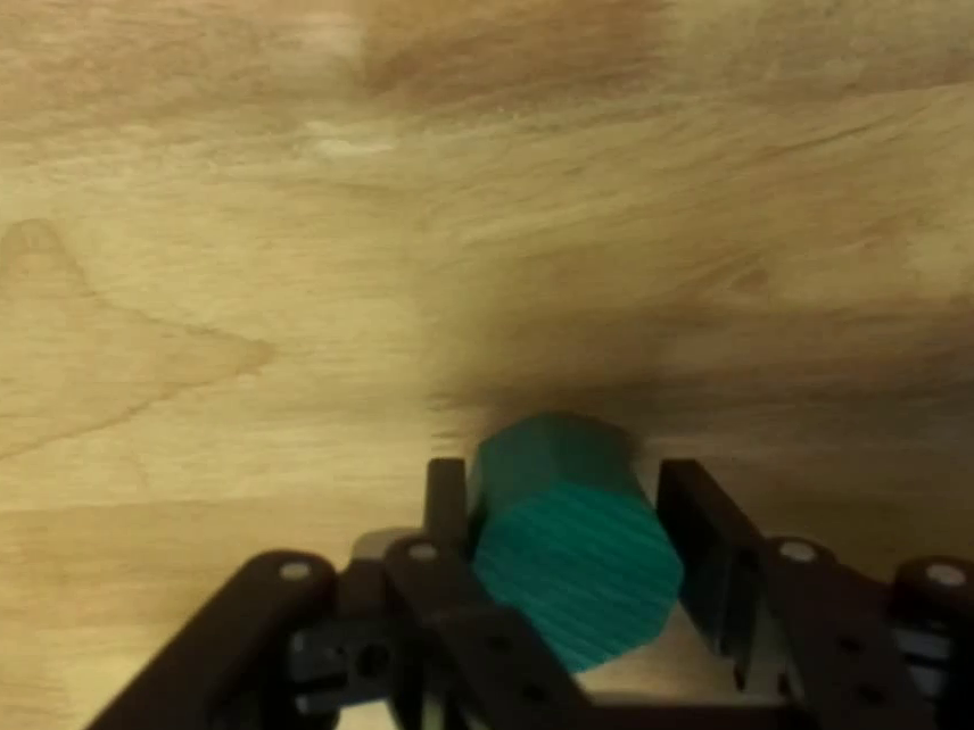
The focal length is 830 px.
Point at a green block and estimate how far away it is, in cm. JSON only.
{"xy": [578, 573], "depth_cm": 14.5}
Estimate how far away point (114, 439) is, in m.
0.202
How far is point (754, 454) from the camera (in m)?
0.184
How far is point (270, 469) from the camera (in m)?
0.200
